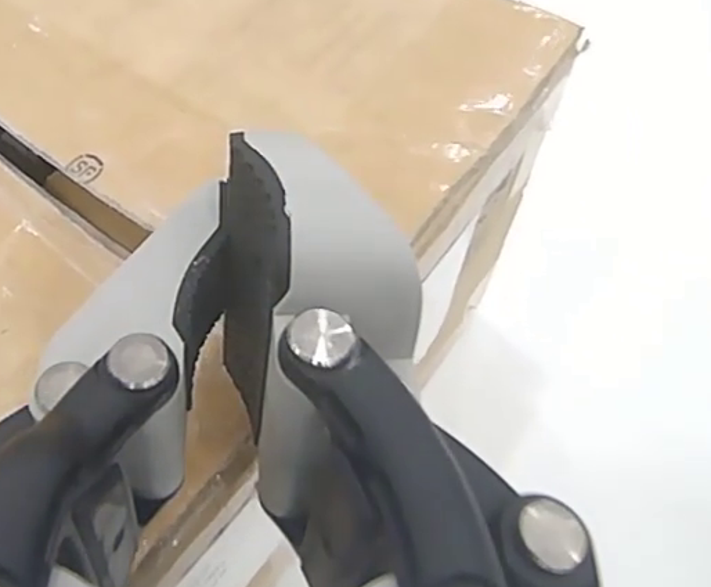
<question>Let me know the depth of pixel (537,504). [centimetres] Leave out the unit.</question>
<answer>8.1</answer>
<question>If I'm looking through this camera, how far away is pixel (318,388) (centimetres)? Leave out the unit.</question>
<answer>8.4</answer>
<question>Which is nearer in depth, pixel (148,220) or pixel (591,56)?</question>
<answer>pixel (148,220)</answer>
<question>If I'm looking through this camera, how far away is pixel (695,74) (centimetres)? Leave out the unit.</question>
<answer>39.8</answer>
<question>is the camera less than 40cm away from pixel (634,417)
Write 1 for yes and 0 for no.</question>
<answer>1</answer>
<question>So how far away from us is pixel (498,39) in this picture (centimetres)? Leave out the unit.</question>
<answer>17.6</answer>
